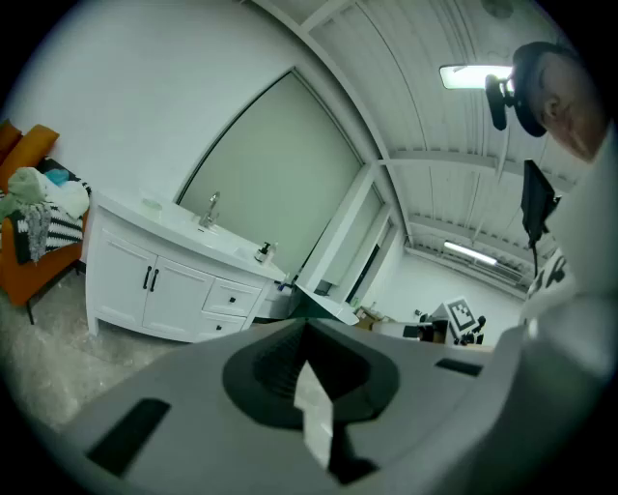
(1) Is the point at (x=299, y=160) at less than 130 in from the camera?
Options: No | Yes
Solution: Yes
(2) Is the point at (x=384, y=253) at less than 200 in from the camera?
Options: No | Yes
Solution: Yes
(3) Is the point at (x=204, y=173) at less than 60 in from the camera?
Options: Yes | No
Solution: Yes
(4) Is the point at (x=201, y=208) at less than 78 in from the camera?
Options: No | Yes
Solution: Yes
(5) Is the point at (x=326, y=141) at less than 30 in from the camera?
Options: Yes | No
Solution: No
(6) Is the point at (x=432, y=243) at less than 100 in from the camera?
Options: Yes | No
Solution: No
